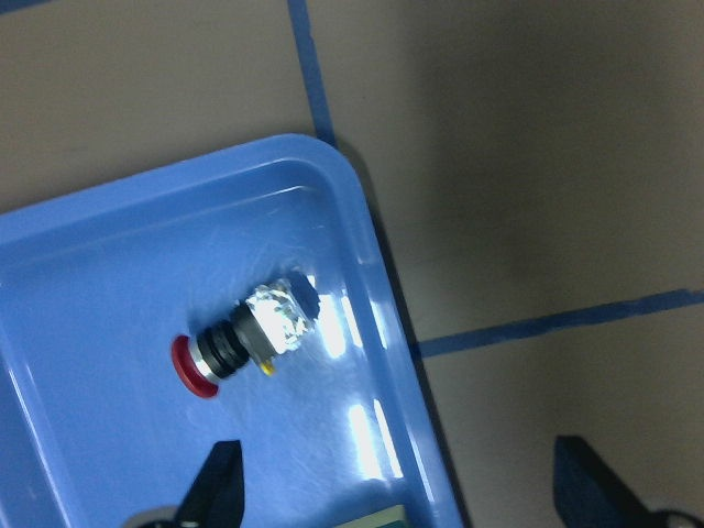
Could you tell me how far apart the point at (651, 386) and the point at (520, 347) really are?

approx. 77 mm

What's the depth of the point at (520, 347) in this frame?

approx. 288 mm

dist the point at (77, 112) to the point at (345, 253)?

approx. 173 mm

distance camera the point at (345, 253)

approx. 276 mm

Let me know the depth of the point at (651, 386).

approx. 286 mm

